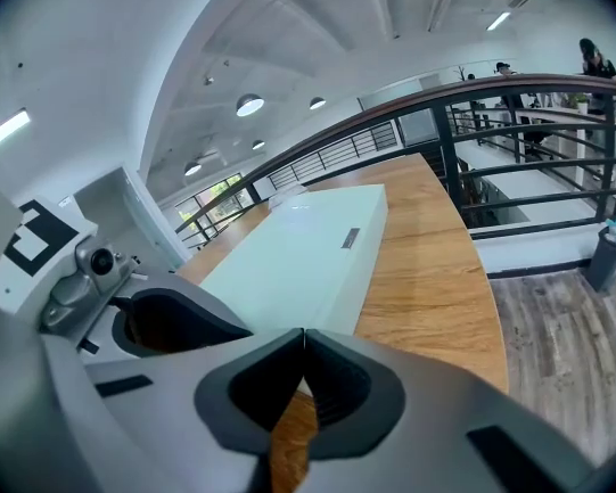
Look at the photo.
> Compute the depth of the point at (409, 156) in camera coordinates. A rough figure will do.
Depth: 60 cm.
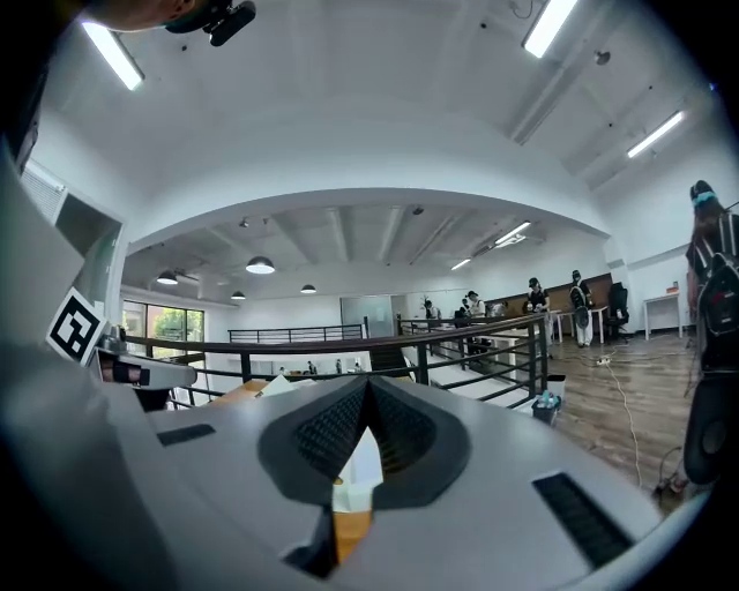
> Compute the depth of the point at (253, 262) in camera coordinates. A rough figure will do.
Depth: 271 cm.
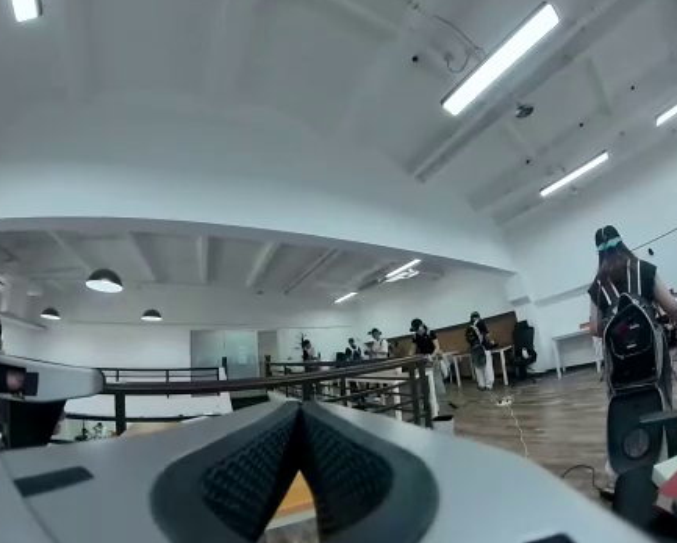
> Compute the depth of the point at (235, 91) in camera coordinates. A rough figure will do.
Depth: 195 cm.
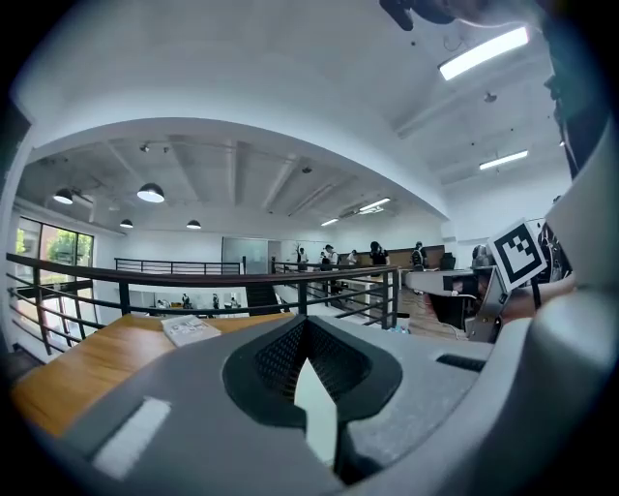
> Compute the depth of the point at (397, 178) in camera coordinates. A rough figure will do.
Depth: 185 cm.
